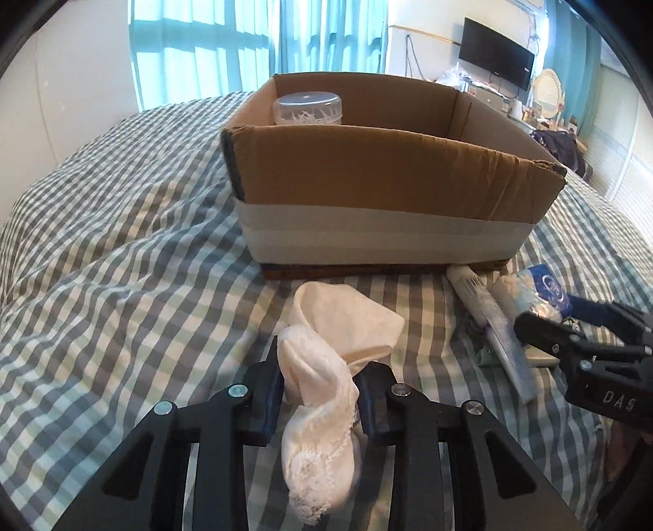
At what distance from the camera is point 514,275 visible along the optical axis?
0.14 metres

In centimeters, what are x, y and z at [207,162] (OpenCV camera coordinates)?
(-12.3, -13.0, 23.9)

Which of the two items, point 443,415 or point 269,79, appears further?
point 269,79

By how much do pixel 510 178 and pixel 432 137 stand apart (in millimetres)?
58

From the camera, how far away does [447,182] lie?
0.11 m

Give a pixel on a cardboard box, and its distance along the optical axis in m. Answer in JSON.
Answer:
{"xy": [388, 192], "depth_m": 0.114}

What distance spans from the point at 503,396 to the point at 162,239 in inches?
10.24

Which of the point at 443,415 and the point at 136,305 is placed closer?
the point at 443,415

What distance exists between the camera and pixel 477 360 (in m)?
0.13

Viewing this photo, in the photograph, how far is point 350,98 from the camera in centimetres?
21.7

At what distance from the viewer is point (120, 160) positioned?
0.925ft

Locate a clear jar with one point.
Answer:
[307, 108]

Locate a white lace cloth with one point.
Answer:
(327, 376)

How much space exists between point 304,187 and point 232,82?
1438 mm

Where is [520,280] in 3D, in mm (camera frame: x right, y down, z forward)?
(143, 0, 133)

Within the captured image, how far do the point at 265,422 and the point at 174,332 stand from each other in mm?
94

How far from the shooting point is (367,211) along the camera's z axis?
0.12 metres

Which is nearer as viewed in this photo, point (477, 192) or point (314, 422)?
point (314, 422)

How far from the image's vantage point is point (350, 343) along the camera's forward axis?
0.10m

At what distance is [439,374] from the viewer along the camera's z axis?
0.12 meters
